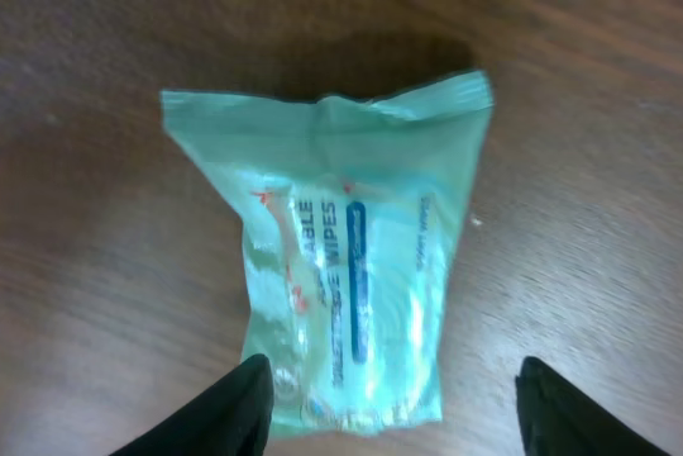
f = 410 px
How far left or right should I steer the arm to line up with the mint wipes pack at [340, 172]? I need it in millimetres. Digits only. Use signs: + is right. -13
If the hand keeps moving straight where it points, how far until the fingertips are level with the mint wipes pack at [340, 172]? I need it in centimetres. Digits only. 2.5
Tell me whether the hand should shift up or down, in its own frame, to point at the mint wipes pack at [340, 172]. up
